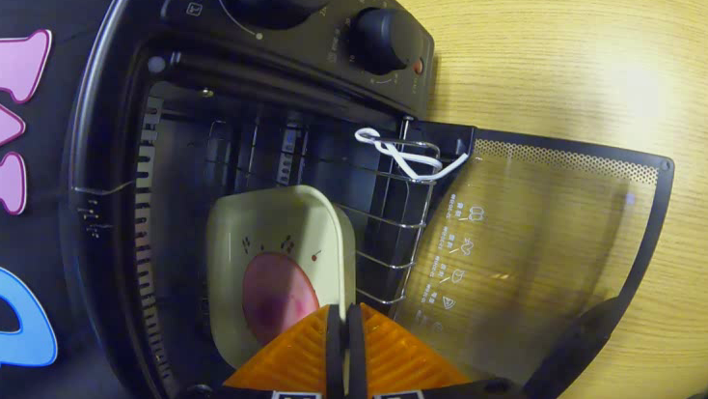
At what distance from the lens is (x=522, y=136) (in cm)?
17.2

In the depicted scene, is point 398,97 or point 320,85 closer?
point 320,85

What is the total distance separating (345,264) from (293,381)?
0.230 ft

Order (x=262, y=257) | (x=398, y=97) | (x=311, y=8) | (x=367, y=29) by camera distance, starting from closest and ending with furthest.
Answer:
(x=311, y=8) → (x=367, y=29) → (x=398, y=97) → (x=262, y=257)

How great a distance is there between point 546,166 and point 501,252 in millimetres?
67

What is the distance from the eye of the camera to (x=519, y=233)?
177 millimetres

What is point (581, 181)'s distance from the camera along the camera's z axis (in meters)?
0.15

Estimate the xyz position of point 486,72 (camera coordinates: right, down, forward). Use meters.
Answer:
(0.090, -0.095, 0.182)

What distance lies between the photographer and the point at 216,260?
20.4 centimetres

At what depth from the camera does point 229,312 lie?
7.87 inches

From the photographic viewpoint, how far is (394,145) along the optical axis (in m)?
0.15

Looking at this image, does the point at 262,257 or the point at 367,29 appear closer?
the point at 367,29

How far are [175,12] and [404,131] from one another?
0.14 metres

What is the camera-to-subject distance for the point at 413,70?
0.521ft

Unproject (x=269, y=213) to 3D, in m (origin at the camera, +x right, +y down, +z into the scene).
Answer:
(-0.051, 0.010, 0.186)

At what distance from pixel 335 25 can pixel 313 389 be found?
15.1 centimetres

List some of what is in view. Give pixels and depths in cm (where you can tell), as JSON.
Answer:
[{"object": "wire rack", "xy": [396, 234]}, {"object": "wooden table", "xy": [585, 16]}, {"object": "pale square dish", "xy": [281, 224], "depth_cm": 18.0}, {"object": "black toaster oven", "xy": [295, 7], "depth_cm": 8.2}, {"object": "white looped cord", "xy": [406, 156]}]

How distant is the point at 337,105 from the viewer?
0.14 metres
